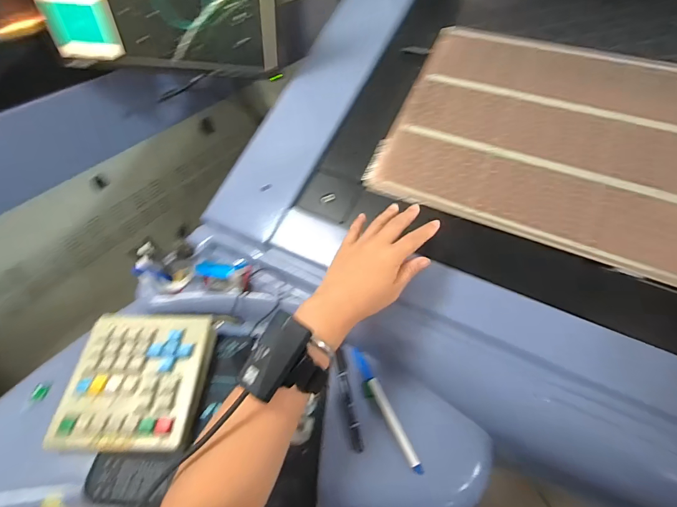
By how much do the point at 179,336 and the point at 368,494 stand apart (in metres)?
0.302

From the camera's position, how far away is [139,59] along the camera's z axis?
626 millimetres

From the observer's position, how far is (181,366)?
44.6cm

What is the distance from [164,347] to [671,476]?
596 mm

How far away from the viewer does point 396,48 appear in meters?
0.604

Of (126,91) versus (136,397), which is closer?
(136,397)

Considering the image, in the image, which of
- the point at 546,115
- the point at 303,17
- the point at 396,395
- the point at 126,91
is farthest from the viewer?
the point at 303,17

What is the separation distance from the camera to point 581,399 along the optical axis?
389 millimetres

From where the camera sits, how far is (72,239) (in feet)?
2.734

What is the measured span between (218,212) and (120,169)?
0.469 m

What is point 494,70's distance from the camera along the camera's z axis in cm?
54.4

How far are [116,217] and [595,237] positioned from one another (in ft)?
3.298

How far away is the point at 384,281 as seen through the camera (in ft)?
1.202

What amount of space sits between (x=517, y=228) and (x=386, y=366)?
0.813ft

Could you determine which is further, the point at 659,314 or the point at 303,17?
the point at 303,17

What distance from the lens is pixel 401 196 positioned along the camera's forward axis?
506 mm

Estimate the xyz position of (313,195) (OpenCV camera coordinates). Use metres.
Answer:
(-0.037, -0.087, 0.534)

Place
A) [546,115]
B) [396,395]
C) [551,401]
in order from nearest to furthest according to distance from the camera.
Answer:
1. [551,401]
2. [396,395]
3. [546,115]

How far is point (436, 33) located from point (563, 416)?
0.600 metres

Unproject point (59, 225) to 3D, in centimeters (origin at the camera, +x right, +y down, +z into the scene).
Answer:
(-62.7, -6.2, 79.3)

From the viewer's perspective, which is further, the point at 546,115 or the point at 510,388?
the point at 546,115

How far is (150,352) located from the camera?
455mm

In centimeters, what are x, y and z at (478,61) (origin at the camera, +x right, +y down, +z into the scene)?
(22.0, -30.2, 55.5)
